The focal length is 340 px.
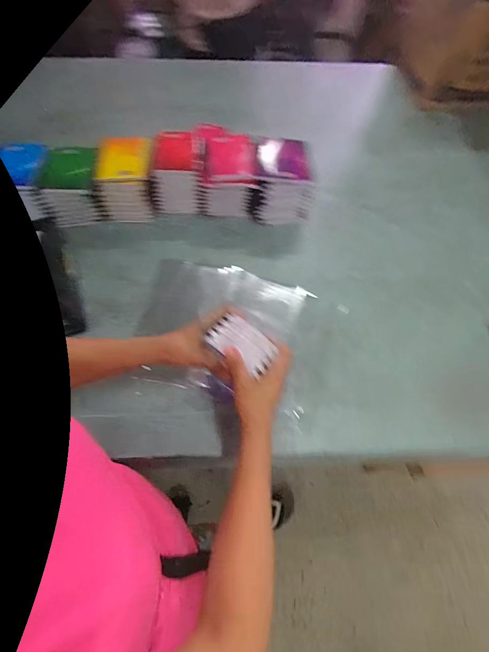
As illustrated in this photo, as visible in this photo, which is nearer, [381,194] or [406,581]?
[381,194]

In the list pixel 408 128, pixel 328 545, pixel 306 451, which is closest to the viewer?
pixel 306 451

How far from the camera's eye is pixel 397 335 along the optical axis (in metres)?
0.655

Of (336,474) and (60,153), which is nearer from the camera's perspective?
(60,153)

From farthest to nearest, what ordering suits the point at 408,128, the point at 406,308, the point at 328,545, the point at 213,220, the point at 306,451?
the point at 328,545 → the point at 408,128 → the point at 213,220 → the point at 406,308 → the point at 306,451

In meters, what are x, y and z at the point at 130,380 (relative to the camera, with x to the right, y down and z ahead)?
(-0.190, 0.090, 0.573)

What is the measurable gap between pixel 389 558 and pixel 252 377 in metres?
1.136

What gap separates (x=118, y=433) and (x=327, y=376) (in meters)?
0.350

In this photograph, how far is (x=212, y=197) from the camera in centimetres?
74.4

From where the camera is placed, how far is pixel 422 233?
78.4 cm

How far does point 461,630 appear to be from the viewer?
102.1 cm

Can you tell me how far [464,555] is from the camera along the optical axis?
1.119 meters

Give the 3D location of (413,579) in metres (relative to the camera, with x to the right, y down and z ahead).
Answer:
(0.551, 0.826, 1.124)

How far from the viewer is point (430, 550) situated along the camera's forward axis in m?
1.144

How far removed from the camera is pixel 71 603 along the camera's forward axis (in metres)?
0.212

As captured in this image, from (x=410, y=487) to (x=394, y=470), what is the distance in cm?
7.1

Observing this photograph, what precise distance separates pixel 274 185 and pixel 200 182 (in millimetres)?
155

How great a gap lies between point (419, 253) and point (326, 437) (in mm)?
477

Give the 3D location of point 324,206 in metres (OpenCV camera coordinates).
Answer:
(0.177, -0.263, 0.762)

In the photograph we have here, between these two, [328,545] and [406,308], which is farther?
[328,545]

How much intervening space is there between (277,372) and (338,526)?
1092 millimetres

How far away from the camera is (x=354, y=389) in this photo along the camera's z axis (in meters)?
0.569

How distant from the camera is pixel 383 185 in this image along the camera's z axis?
81.6 centimetres
